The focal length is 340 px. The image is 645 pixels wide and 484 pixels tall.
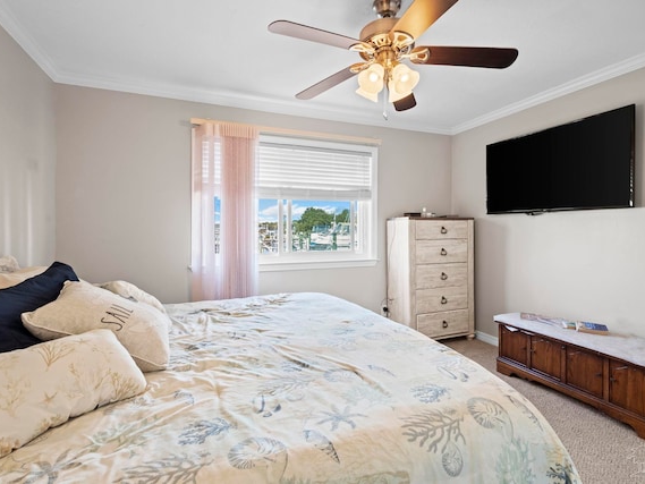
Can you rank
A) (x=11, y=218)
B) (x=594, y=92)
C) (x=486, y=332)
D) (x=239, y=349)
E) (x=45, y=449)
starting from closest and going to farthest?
1. (x=45, y=449)
2. (x=239, y=349)
3. (x=11, y=218)
4. (x=594, y=92)
5. (x=486, y=332)

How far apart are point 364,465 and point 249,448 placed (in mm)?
285

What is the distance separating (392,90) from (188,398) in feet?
5.78

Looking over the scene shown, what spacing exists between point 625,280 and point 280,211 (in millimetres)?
3009

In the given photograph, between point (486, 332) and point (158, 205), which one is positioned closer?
point (158, 205)

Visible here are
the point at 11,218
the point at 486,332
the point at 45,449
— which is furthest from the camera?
the point at 486,332

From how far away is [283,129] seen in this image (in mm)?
3425

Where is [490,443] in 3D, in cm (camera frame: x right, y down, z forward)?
(48, 58, 97)

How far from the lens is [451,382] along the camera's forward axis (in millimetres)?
1160

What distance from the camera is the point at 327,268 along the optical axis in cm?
371

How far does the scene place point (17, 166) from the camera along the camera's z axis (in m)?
2.26

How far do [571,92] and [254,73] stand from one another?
272 cm

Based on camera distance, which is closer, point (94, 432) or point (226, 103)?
point (94, 432)

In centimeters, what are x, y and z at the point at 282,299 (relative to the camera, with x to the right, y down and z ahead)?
(-29, 42, 252)

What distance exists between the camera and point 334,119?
368 centimetres

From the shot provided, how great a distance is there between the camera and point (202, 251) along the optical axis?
313cm

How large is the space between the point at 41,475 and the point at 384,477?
772mm

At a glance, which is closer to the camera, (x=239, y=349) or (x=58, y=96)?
(x=239, y=349)

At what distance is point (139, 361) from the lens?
1.29 metres

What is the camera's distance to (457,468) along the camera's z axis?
2.99 ft

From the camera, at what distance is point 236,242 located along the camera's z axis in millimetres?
3205

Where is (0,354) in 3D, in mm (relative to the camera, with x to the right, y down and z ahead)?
(-903, 315, 982)

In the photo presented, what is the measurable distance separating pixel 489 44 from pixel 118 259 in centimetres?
331
